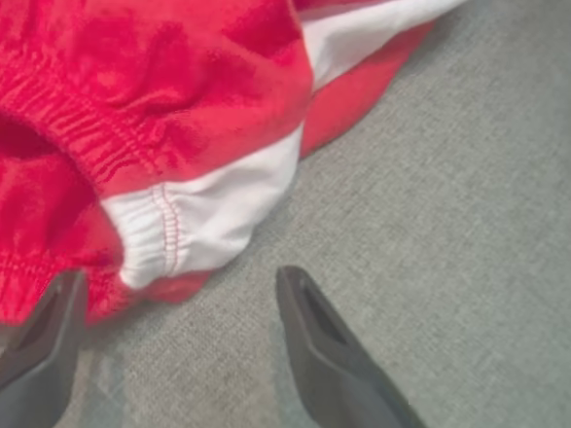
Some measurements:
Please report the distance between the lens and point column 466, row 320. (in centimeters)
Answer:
16.0
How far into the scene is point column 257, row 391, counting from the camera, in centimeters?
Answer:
13.6
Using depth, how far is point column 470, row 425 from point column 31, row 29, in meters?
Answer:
0.167
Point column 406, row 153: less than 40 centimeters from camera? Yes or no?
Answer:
yes
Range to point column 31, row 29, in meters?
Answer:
0.125
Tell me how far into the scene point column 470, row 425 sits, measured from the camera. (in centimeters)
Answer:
14.5
